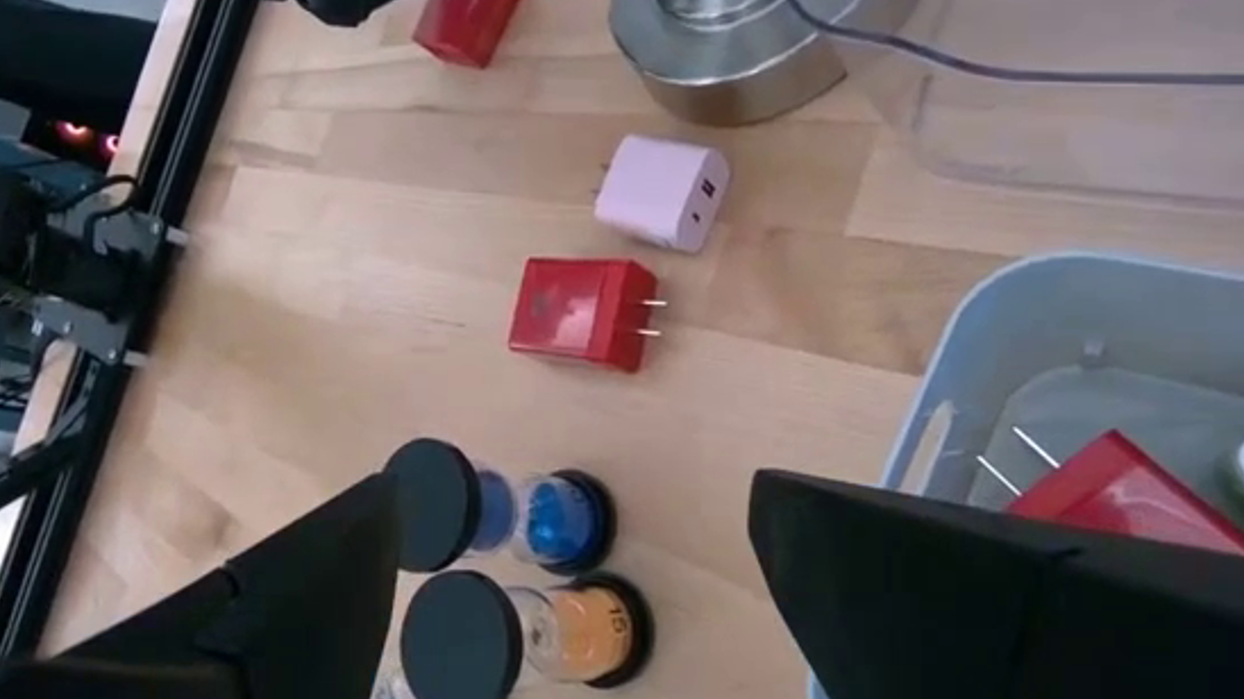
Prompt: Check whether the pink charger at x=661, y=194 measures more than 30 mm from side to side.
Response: Yep

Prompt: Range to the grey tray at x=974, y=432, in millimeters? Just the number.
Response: 230

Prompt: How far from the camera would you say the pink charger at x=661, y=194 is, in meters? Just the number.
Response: 0.307

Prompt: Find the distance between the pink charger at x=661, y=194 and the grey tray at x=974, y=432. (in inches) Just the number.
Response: 5.8

